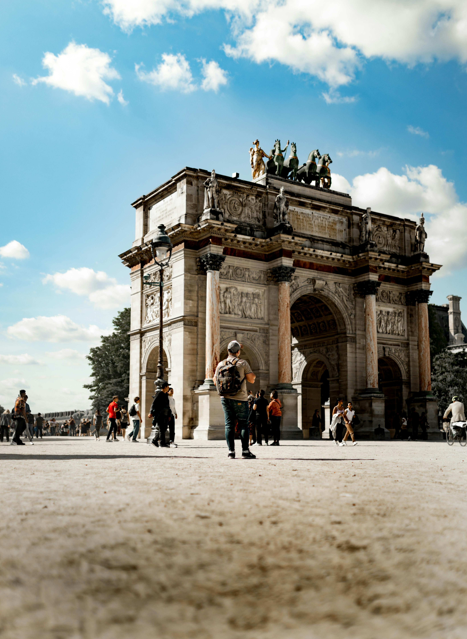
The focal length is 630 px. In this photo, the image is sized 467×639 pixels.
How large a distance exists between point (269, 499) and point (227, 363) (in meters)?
6.06

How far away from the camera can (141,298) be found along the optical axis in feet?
117

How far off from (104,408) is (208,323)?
31927 mm

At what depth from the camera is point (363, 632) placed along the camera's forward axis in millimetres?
2397

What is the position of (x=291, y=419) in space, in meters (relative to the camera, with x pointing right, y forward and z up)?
(2.84, 30.84, -4.92)

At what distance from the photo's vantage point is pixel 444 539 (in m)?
4.07

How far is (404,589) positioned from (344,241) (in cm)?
3478

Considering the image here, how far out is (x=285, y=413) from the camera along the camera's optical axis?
30.8 metres

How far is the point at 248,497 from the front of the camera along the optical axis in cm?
580

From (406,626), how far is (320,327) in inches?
1403

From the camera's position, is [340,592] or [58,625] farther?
[340,592]

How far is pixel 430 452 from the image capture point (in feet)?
57.3

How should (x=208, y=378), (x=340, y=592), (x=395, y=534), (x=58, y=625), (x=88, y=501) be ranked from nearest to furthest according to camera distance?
(x=58, y=625) → (x=340, y=592) → (x=395, y=534) → (x=88, y=501) → (x=208, y=378)

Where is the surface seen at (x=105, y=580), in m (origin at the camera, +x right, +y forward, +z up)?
(-0.59, 2.89, -1.21)

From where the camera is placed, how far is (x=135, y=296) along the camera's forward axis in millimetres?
36111

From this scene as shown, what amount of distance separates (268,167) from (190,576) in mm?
34857

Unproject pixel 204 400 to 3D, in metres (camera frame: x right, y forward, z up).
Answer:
(-1.33, 28.97, -3.76)

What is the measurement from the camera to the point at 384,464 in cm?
1126

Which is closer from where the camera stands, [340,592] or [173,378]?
[340,592]

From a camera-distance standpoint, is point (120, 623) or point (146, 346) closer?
point (120, 623)

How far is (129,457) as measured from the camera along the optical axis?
41.5ft

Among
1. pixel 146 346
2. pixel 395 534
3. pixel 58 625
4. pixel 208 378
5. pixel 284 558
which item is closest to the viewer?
pixel 58 625

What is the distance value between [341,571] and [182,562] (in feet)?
2.69
